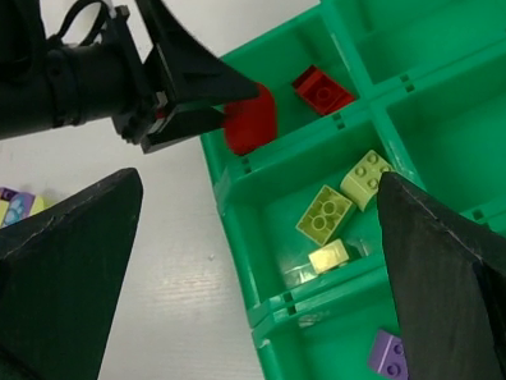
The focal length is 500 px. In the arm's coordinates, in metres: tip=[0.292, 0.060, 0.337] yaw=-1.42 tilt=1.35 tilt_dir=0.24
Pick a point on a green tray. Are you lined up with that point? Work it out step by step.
Green tray: at (482, 102)
Going straight down, the gripper lands at: (422, 299)
Error right in the image ~ 0.074 m
Error up in the image ~ 0.161 m
Image right, in the arm's axes = (cos(yaw), sin(yaw)) = (cos(-1.42), sin(-1.42)) = (0.150, -0.989)
Image up, in the arm's axes = (-sin(yaw), cos(yaw)) = (0.989, 0.150)
Move = error right * image right + error up * image up = 0.074 * (0.150, -0.989) + 0.161 * (0.989, 0.150) = (0.170, -0.049) m
Target = tip + move = (0.292, 0.060) + (0.170, -0.049) = (0.462, 0.011) m
Distance to move = sqrt(0.170**2 + (-0.049)**2) = 0.177 m
Lined up (within 0.02 m)? 0.177 >= 0.02, so no
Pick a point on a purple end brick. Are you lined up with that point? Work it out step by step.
Purple end brick: at (387, 360)
Going straight down, the gripper lands at: (422, 299)
Error right in the image ~ -0.029 m
Error up in the image ~ -0.045 m
Image right, in the arm's axes = (cos(yaw), sin(yaw)) = (cos(-1.42), sin(-1.42)) = (0.150, -0.989)
Image up, in the arm's axes = (-sin(yaw), cos(yaw)) = (0.989, 0.150)
Move = error right * image right + error up * image up = -0.029 * (0.150, -0.989) + (-0.045) * (0.989, 0.150) = (-0.049, 0.022) m
Target = tip + move = (0.292, 0.060) + (-0.049, 0.022) = (0.243, 0.082) m
Distance to move = sqrt((-0.049)**2 + 0.022**2) = 0.054 m
Lined up (within 0.02 m)? 0.054 >= 0.02, so no
